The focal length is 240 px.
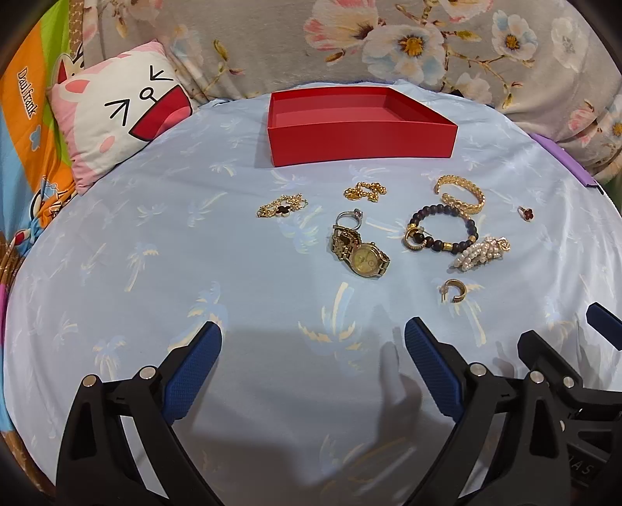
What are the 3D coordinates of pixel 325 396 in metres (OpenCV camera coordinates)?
(0.007, 0.074, 0.108)

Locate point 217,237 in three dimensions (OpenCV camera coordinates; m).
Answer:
(-0.079, -0.013, 0.191)

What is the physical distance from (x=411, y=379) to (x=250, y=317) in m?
0.102

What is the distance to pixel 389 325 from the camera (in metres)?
0.132

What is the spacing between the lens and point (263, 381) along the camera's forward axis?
114 millimetres

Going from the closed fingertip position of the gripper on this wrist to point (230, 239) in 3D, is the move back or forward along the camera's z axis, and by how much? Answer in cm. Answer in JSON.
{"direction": "forward", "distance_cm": 5.8}

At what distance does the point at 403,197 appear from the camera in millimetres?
214

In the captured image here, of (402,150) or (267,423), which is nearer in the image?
(267,423)

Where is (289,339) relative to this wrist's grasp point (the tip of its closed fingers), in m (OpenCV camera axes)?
(-0.012, 0.015, 0.000)

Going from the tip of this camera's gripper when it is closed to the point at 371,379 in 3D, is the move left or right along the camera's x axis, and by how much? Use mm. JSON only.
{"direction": "right", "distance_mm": 32}

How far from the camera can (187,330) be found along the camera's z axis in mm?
135

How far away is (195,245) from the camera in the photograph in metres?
0.186

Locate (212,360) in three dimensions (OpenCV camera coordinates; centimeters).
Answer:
(-4.9, 5.3, 10.2)

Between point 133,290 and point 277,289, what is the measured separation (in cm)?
12.5

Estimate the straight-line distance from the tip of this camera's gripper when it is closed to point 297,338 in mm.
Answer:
16

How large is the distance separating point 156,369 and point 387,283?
0.139 meters

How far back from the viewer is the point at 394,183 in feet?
0.758

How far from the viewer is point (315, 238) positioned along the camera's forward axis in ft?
0.601

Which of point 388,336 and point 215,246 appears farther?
point 215,246

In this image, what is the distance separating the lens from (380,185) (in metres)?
0.228

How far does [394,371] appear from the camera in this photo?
113mm

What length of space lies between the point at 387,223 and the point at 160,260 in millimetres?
196

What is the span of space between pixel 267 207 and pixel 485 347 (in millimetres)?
204

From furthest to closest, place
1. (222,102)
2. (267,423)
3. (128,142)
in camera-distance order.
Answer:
(222,102), (128,142), (267,423)

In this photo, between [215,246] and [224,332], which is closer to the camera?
[224,332]

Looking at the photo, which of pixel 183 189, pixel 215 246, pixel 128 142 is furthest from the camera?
pixel 128 142

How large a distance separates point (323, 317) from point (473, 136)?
447mm
